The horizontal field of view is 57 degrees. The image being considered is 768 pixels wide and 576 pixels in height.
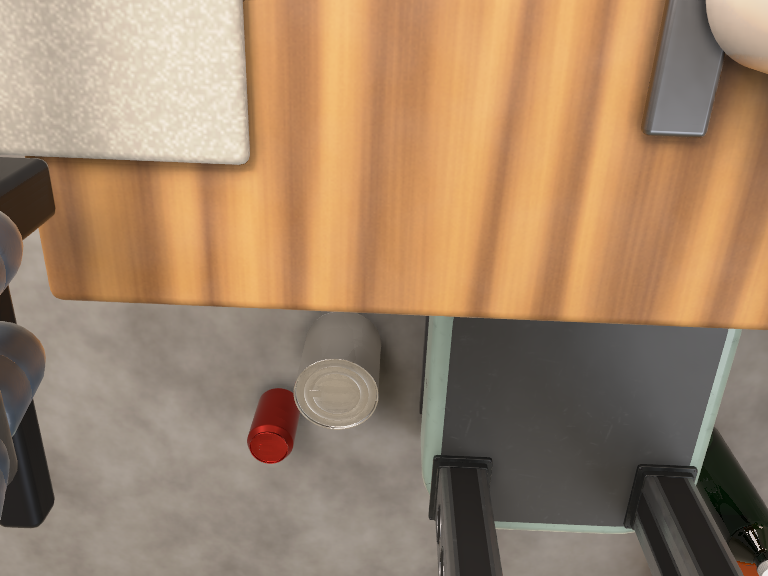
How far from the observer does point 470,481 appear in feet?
3.876

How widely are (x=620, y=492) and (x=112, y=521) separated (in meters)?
1.135

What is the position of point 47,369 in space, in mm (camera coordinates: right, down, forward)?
(-695, 168, 1475)

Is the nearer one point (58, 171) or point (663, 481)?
point (58, 171)

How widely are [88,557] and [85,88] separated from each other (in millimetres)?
1632

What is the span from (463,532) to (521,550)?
2.190 feet

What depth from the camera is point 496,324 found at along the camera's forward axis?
3.636 feet

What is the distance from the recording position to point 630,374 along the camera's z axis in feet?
3.749

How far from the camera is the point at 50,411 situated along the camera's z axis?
1522 millimetres

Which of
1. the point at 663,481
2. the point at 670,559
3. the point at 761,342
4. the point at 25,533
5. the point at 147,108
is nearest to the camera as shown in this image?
the point at 147,108

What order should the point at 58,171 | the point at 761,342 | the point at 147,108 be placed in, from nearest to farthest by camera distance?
the point at 147,108 → the point at 58,171 → the point at 761,342

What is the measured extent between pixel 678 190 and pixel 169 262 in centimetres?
29.5

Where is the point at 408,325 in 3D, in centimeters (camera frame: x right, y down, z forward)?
(4.8, 7.4, 141.0)

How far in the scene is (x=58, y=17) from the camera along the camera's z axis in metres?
0.353

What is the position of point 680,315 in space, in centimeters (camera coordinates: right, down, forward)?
(17.9, 1.7, 43.1)

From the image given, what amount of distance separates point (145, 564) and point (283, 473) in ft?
1.483

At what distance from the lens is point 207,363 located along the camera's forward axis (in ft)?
4.788

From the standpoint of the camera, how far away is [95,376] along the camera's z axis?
1.480 metres

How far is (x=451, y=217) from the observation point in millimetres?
407

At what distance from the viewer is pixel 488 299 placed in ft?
1.409

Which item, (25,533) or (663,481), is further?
(25,533)

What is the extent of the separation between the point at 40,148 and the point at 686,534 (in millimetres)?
1061

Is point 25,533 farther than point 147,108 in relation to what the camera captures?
Yes
